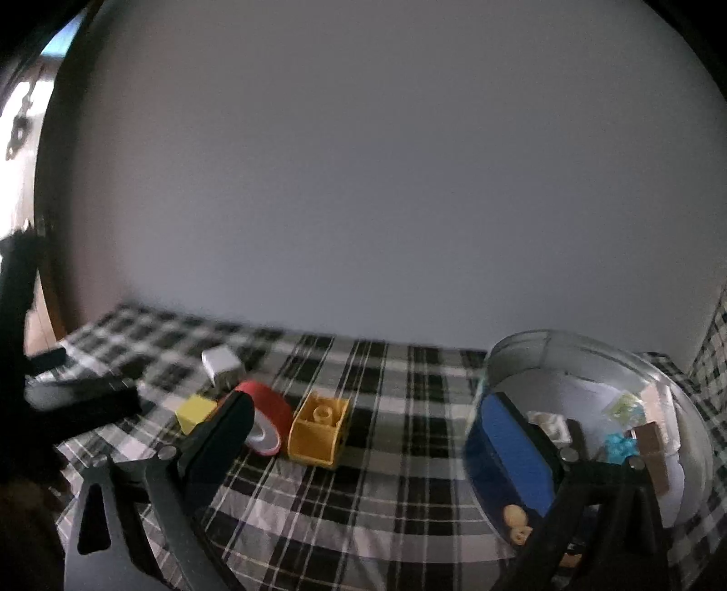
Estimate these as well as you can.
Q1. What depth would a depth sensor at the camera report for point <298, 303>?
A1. 0.343 meters.

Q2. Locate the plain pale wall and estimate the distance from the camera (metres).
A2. <386, 181>, 0.276 meters

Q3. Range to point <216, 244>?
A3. 0.327 meters.

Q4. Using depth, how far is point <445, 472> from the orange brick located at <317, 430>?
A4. 0.095 meters.

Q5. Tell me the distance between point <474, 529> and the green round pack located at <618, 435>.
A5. No green round pack in view.

